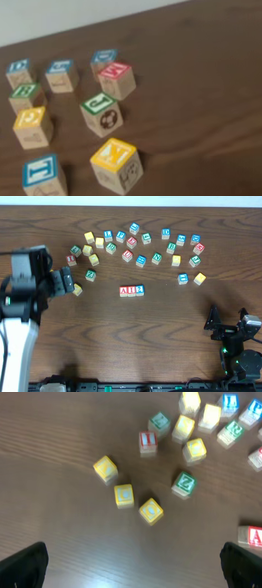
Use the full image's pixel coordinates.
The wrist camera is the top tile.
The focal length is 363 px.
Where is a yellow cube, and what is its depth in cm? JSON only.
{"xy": [116, 163], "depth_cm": 29.4}
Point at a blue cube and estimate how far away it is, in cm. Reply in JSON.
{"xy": [42, 179], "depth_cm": 29.8}
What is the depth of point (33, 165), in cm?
31.5
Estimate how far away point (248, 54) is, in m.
0.438
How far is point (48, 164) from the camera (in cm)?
31.2
